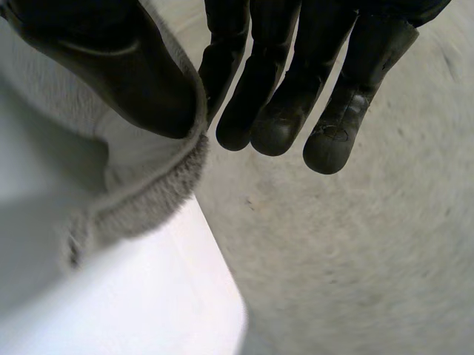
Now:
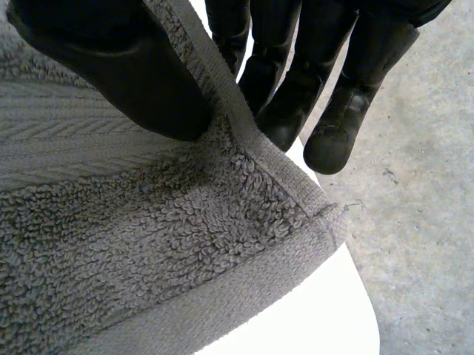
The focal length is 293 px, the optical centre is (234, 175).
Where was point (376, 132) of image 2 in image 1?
[238, 174]
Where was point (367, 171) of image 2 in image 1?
[234, 202]
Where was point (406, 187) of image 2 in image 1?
[259, 212]
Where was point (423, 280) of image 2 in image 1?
[273, 276]
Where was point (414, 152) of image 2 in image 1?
[262, 188]
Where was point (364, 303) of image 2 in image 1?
[236, 297]
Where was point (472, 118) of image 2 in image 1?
[292, 167]
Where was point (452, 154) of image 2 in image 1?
[283, 190]
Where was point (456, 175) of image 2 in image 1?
[287, 204]
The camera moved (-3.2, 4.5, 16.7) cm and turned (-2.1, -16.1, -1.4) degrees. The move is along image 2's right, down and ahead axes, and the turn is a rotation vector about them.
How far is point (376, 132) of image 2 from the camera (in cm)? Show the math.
Same point in image 1: (238, 174)
Lens distortion: small
With the camera's turn undone = (238, 174) rotated by (2.1, 16.1, 1.4) degrees = (323, 164)
Shift in x = 323 − 376 = -53 px
Pixels from centre = 323 − 234 = 89 px
Depth = (focal length × move right − pixels from centre × move ahead) ÷ shift = (293 × (-3.2) − 89 × 16.7) ÷ (-53) = (-937.6 − 1486.3) ÷ (-53) = -2423.9 ÷ (-53) = 45.7 cm
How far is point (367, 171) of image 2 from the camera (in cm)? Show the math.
Same point in image 1: (234, 202)
Lens distortion: small
With the camera's turn undone = (234, 202) rotated by (2.1, 16.1, 1.4) degrees = (318, 193)
Shift in x = 318 − 367 = -49 px
Pixels from centre = 318 − 234 = 84 px
Depth = (focal length × move right − pixels from centre × move ahead) ÷ shift = (293 × (-3.2) − 84 × 16.7) ÷ (-49) = (-937.6 − 1402.8) ÷ (-49) = -2340.4 ÷ (-49) = 47.8 cm
